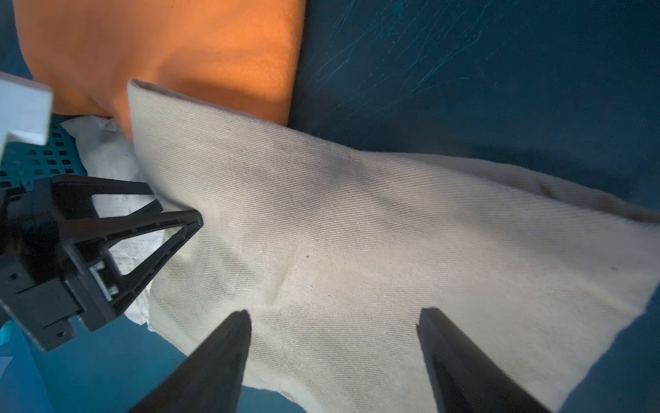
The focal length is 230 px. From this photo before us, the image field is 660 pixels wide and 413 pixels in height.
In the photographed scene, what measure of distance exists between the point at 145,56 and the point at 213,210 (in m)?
0.140

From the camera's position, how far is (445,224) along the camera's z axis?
0.142 metres

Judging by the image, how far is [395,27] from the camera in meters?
0.150

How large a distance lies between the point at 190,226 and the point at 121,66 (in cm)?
15.4

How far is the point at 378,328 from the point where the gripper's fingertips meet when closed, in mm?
81

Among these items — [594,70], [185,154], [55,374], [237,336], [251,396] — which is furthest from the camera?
[55,374]

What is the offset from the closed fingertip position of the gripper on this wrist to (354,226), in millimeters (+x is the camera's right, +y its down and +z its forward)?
(13, -35, 61)

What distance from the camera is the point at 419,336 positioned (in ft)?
0.330

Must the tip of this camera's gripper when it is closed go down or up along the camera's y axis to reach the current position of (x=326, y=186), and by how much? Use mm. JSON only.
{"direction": "up", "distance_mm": 61}

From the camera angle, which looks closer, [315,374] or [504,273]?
[504,273]

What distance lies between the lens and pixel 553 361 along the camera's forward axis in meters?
0.134

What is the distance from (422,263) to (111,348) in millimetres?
477

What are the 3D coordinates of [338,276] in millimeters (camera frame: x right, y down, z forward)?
(7, 50, 165)

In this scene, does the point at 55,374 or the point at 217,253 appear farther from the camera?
the point at 55,374

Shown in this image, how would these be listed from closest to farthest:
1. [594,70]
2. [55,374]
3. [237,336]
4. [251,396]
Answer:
1. [237,336]
2. [594,70]
3. [251,396]
4. [55,374]

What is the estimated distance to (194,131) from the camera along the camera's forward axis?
16.0 centimetres

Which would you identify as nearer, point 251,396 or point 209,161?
point 209,161

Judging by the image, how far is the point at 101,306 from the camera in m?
0.138

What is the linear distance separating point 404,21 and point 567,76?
0.312 feet

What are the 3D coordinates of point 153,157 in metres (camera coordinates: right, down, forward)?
(-0.133, -0.031, 0.175)

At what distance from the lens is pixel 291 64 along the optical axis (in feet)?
0.552

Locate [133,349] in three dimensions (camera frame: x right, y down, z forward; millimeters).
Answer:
(-280, 198, 331)

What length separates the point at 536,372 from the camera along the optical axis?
0.452ft

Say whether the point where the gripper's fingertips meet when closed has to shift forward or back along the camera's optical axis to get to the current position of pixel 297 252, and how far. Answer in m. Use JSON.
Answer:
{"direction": "forward", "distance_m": 0.071}

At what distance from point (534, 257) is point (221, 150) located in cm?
20.2

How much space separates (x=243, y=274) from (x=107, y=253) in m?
0.084

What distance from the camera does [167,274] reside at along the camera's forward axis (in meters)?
0.214
